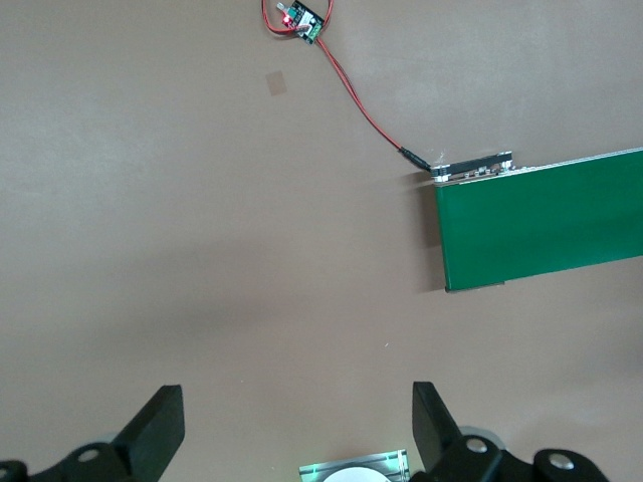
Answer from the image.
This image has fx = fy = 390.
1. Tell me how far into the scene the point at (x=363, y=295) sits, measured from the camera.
approximately 623 millimetres
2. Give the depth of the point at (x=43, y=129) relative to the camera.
approximately 552 millimetres
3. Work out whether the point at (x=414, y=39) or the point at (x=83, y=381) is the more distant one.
the point at (x=83, y=381)
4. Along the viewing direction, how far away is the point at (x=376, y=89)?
approximately 552 millimetres
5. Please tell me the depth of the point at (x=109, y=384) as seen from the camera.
approximately 647 millimetres
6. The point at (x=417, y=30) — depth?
approximately 534 millimetres
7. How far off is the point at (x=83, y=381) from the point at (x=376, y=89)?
approximately 660 millimetres
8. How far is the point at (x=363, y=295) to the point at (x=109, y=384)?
approximately 450 millimetres
